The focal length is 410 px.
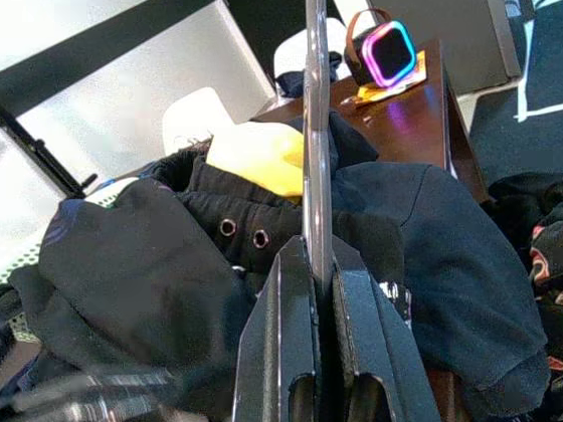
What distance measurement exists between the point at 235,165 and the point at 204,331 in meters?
0.144

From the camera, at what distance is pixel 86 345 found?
0.800 feet

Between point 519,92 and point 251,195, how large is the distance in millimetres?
1787

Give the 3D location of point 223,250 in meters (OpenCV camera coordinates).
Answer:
(-0.043, 0.029, 0.304)

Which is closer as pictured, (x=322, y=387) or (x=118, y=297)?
(x=322, y=387)

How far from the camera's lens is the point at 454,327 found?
0.255 meters

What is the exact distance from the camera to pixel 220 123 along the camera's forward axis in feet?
3.683

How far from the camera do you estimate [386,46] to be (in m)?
0.613

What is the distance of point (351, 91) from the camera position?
0.722m

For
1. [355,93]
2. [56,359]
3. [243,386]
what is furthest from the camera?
[355,93]

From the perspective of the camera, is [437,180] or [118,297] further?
[437,180]

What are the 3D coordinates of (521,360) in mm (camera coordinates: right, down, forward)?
(145, 91, 257)

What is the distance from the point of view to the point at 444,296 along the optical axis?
0.875ft

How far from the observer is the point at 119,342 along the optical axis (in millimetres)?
245

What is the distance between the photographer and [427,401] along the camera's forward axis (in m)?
0.065

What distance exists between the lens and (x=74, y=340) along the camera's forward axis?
245 mm

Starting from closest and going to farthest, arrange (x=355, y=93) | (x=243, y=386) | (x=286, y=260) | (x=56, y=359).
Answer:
(x=243, y=386)
(x=286, y=260)
(x=56, y=359)
(x=355, y=93)

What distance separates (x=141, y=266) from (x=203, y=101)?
0.946 meters

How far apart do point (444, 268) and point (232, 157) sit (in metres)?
0.185

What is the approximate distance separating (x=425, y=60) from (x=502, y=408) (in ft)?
1.799

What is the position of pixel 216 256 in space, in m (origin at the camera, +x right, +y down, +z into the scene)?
(-0.045, 0.031, 0.282)

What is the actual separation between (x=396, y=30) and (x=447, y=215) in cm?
40.5

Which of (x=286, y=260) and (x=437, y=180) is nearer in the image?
(x=286, y=260)
